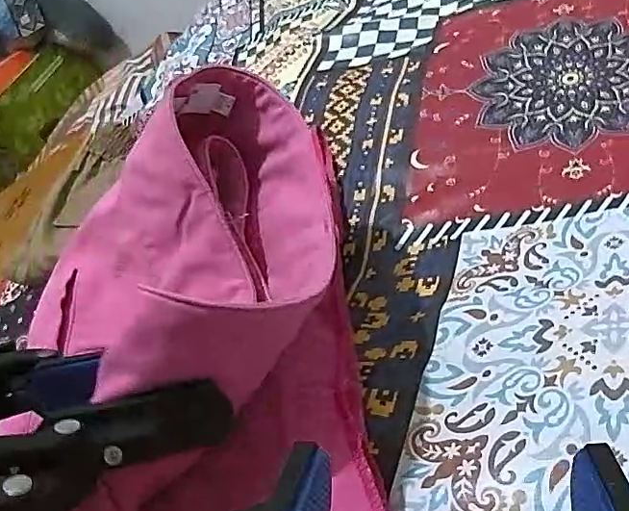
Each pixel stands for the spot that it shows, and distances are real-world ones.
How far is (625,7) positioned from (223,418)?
0.344 metres

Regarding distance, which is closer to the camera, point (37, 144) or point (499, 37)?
point (499, 37)

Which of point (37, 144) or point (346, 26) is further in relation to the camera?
point (37, 144)

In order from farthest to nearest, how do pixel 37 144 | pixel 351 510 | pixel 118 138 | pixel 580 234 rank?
pixel 37 144, pixel 118 138, pixel 580 234, pixel 351 510

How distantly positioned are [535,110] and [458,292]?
128 mm

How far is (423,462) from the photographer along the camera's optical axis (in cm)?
19.1

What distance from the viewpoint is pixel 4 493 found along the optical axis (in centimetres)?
10.2

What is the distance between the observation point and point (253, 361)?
166 mm

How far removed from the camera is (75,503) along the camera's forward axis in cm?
11.8

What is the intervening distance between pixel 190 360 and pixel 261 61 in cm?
36.4

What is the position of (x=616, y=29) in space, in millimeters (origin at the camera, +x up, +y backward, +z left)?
(145, -314, -178)

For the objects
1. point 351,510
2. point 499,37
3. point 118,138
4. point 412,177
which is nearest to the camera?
point 351,510

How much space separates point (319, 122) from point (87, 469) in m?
0.294

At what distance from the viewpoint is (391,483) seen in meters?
0.190

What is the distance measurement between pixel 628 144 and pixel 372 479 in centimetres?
20.6

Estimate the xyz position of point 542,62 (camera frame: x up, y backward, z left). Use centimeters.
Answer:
(12.1, -32.9, -13.3)

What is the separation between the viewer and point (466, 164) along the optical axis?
1.011ft

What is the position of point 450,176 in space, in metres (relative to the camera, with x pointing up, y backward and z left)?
(0.042, -0.309, -0.071)

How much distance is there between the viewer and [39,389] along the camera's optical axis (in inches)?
6.74

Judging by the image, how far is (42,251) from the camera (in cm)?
55.3

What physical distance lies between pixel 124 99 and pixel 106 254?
1006 mm

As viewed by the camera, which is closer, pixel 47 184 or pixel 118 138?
pixel 118 138

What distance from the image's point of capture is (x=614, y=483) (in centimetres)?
8.6
